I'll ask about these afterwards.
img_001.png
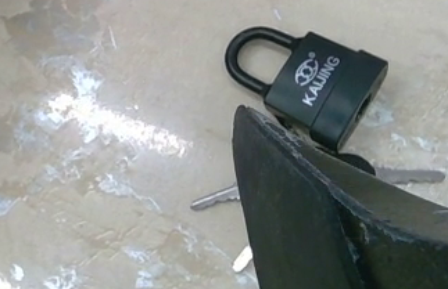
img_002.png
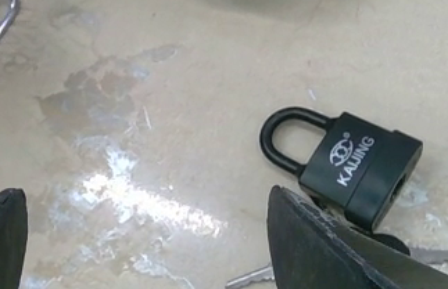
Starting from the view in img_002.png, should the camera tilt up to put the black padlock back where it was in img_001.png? No
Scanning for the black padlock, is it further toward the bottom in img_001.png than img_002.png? No
